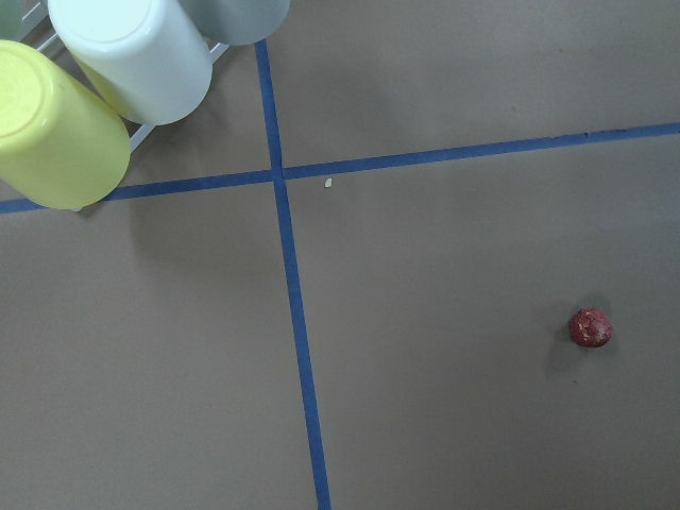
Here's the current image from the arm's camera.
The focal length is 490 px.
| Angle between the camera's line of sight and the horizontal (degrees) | 82 |
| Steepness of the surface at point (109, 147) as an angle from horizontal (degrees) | 86 |
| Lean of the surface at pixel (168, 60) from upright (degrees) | 5 |
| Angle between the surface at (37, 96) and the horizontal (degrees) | 7 |
